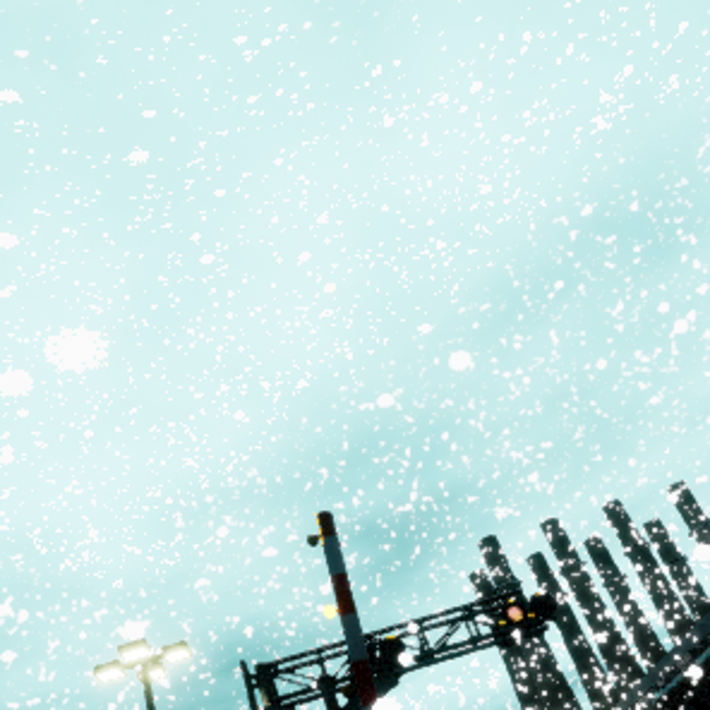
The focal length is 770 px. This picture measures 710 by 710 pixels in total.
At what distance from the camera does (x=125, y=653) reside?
18.1m

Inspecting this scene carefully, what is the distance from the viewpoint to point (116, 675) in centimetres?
1890

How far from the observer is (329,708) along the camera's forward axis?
30.6 feet

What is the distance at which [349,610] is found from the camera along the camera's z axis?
10.2 m
